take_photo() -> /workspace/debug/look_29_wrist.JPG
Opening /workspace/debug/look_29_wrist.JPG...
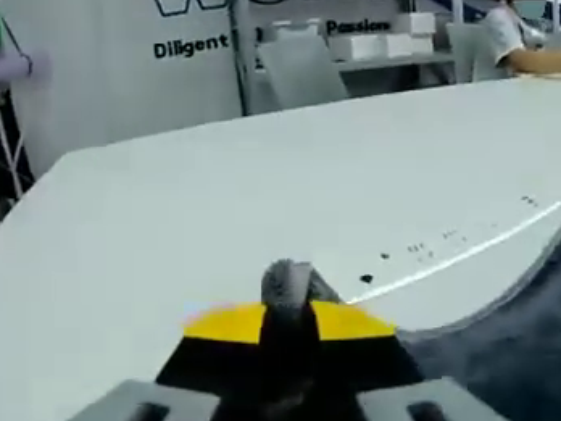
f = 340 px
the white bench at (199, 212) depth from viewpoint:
0.4 metres
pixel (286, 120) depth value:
0.8 metres
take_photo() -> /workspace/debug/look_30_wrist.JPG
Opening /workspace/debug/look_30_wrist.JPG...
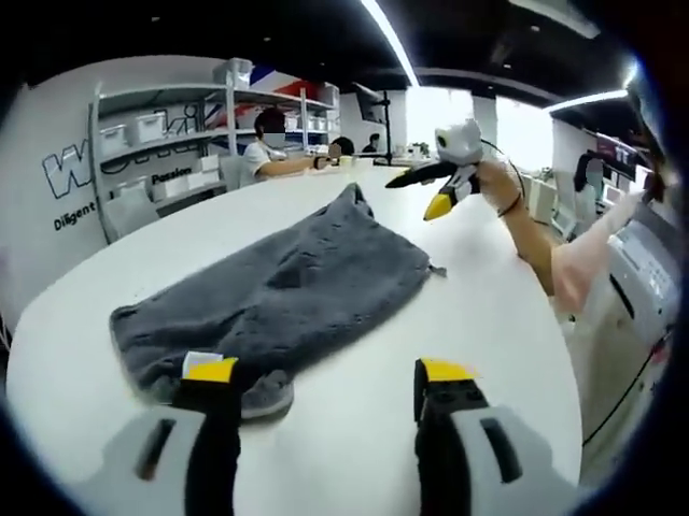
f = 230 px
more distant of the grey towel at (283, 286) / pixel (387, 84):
Pixel (387, 84)
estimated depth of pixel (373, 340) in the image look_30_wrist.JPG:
0.2 metres
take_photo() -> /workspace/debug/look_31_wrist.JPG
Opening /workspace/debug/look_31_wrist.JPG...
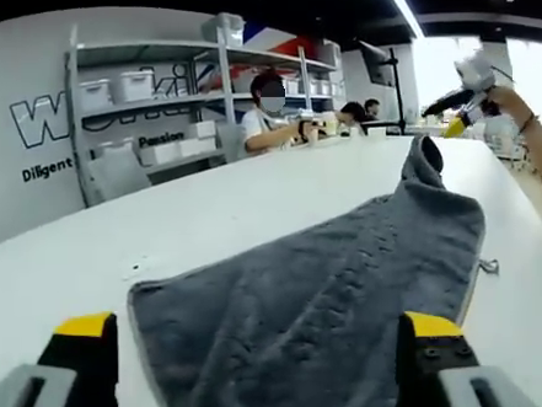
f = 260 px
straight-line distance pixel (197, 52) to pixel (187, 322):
2.7 metres
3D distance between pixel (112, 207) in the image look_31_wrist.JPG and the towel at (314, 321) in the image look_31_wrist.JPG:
0.8 metres
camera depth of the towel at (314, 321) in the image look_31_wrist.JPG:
0.2 metres
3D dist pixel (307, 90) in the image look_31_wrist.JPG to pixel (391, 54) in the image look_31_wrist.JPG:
2.1 metres
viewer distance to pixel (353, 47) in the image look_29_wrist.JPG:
1.9 metres
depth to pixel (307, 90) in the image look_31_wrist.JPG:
3.7 metres
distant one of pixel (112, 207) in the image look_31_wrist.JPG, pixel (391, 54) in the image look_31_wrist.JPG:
Pixel (391, 54) in the image look_31_wrist.JPG
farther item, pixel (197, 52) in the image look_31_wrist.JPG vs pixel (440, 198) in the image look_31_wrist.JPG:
Pixel (197, 52) in the image look_31_wrist.JPG
